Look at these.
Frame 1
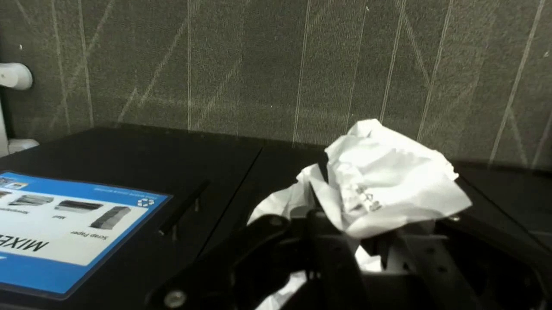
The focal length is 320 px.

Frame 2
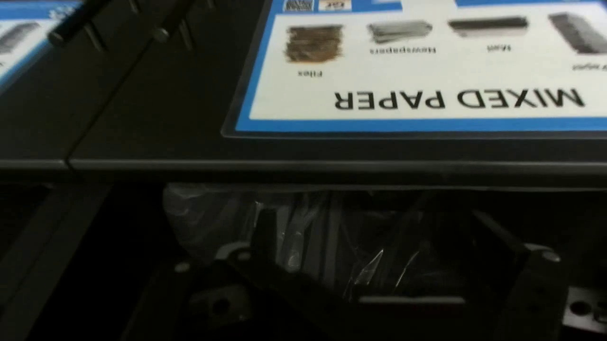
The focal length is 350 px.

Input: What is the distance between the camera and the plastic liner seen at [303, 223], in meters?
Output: 0.58 metres.
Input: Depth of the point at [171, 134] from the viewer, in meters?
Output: Close to 0.21 metres.
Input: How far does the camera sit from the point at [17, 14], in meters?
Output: The point at [17, 14] sits about 0.34 metres away.
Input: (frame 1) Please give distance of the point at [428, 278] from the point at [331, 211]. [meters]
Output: Around 0.05 metres, point to point.
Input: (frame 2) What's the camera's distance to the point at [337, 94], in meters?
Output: The camera is 0.23 metres from the point at [337, 94].
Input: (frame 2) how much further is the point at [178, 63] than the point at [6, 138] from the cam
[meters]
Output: Around 0.05 metres, I think.
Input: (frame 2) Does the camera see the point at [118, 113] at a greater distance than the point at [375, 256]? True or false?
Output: False
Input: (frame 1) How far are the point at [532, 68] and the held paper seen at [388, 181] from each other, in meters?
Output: Estimated: 0.92 metres.
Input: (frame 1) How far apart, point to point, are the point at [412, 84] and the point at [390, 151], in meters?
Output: Looks like 0.79 metres.
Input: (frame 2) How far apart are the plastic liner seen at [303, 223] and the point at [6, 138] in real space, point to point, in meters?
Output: I'd say 0.42 metres.
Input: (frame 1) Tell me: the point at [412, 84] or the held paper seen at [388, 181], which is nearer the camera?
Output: The held paper seen at [388, 181] is closest.
